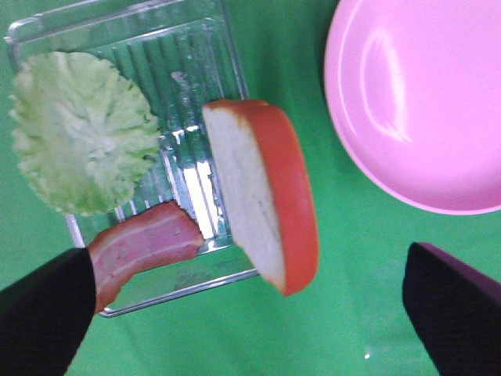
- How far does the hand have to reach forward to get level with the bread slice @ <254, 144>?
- 6.4 centimeters
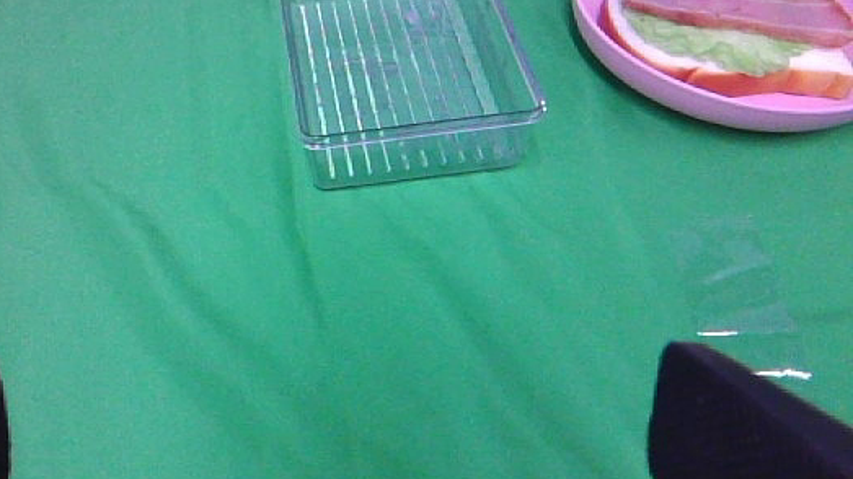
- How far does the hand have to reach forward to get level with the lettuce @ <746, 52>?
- 37.2 centimeters
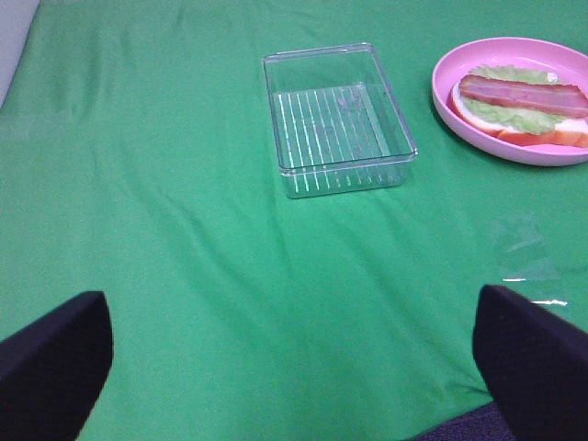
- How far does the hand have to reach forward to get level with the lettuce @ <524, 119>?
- 37.2 centimeters
